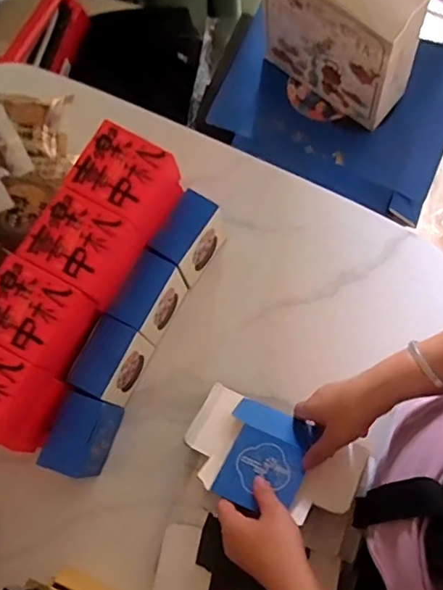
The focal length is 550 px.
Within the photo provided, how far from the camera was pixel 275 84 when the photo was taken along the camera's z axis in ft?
3.63

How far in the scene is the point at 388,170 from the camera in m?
1.02

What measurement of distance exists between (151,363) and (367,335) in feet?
0.89

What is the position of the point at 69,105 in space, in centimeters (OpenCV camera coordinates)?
(-19.5, -24.1, 79.0)

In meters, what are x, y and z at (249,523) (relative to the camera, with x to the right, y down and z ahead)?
(0.028, 0.224, 0.508)

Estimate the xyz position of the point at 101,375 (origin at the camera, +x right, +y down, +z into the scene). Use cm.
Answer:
(-12.8, 9.5, 61.4)

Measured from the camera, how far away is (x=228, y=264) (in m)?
0.73

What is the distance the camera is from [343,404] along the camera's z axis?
515mm

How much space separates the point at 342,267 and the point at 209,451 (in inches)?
11.47

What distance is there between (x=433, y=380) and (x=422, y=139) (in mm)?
710

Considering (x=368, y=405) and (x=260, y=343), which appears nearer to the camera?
(x=368, y=405)

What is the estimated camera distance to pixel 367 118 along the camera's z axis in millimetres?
1023

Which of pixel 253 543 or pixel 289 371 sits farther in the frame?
pixel 289 371

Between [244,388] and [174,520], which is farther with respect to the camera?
[244,388]

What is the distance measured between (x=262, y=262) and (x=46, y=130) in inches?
13.11

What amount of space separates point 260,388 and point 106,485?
222mm

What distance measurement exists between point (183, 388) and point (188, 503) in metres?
0.14

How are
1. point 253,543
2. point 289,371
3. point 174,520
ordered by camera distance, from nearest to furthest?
point 253,543 → point 174,520 → point 289,371

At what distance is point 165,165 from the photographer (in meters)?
0.61

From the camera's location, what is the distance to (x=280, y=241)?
73.0 cm

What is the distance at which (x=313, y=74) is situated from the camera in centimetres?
104.3

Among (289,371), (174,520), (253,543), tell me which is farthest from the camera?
(289,371)

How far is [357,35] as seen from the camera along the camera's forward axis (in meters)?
0.88
